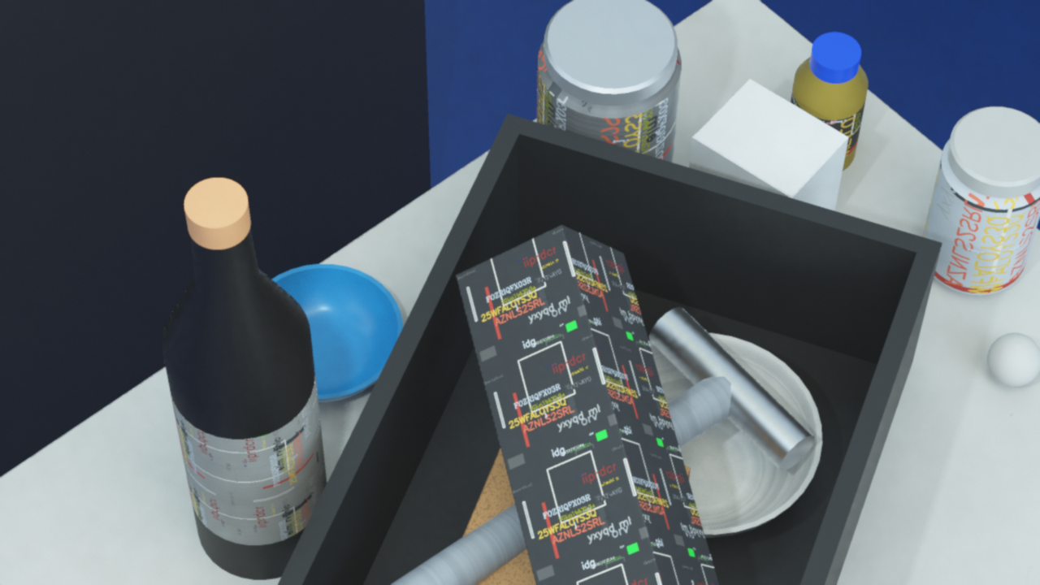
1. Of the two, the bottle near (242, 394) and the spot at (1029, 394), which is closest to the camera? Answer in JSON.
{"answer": "bottle near (242, 394)"}
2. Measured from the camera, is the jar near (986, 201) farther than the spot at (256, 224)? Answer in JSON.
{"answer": false}
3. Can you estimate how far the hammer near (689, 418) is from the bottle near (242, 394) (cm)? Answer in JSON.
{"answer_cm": 27}
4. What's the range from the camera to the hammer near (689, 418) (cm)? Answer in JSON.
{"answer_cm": 138}
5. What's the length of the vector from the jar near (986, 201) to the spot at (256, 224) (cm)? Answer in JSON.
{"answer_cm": 85}
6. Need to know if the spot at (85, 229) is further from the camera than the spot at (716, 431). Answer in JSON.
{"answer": true}
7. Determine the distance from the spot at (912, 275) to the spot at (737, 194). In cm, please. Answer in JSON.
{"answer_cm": 11}
